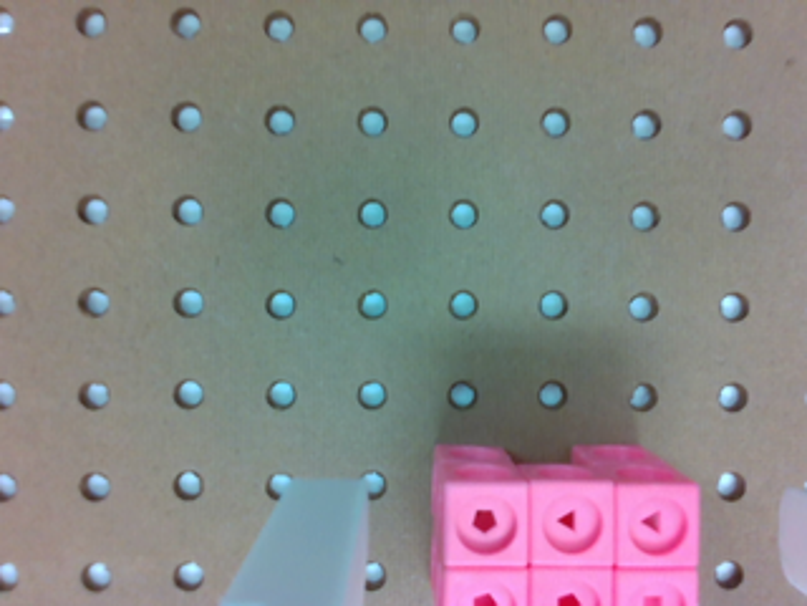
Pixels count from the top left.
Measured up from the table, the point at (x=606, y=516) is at 3.9 centimeters.
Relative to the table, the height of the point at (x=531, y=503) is 3.8 centimeters.
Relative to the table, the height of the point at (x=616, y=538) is 3.8 centimeters.
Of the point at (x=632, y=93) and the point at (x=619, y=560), the point at (x=632, y=93) is lower.
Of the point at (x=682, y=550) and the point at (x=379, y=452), the point at (x=379, y=452) is lower.
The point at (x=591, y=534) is 3.8 centimeters above the table.
